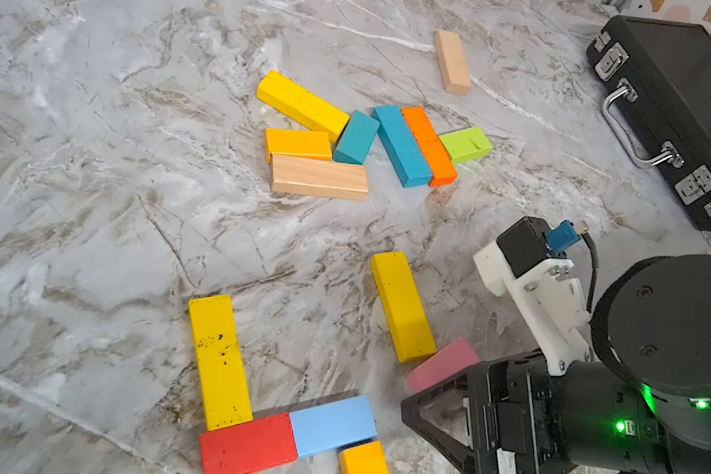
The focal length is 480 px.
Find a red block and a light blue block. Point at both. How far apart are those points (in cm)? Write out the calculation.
Red block: pixel (251, 447), depth ~ 31.5 cm
Light blue block: pixel (327, 427), depth ~ 33.5 cm
Difference in the image plane ~ 4.9 cm
Depth difference = 33.5 - 31.5 = 2.0 cm
Distance = sqrt(difference in the image plane**2 + depth difference**2) = sqrt(4.9**2 + 2.0**2) = 5.3 cm
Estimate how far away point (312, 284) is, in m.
0.40
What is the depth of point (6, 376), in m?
0.30
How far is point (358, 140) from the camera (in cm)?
46.9
